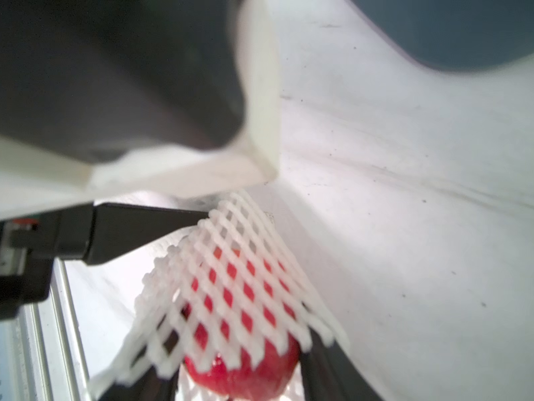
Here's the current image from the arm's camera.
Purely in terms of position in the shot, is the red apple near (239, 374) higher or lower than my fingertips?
Lower.
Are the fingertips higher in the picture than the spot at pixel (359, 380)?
Yes.
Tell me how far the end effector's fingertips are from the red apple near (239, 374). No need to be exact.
Roughly 2 cm.
